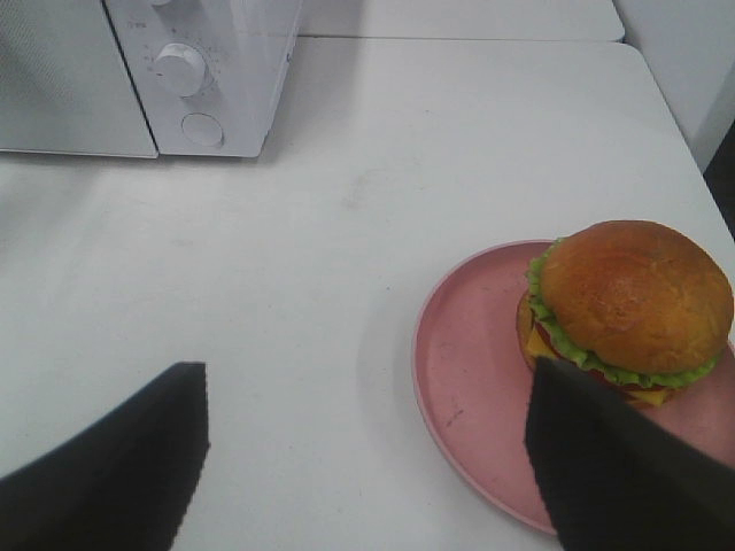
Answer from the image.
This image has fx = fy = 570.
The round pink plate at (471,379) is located 0.281 m from the end effector's fingertips.
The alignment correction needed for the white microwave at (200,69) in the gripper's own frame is 0.121 m to the left and 0.046 m up.
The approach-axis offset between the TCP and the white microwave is 0.366 m.
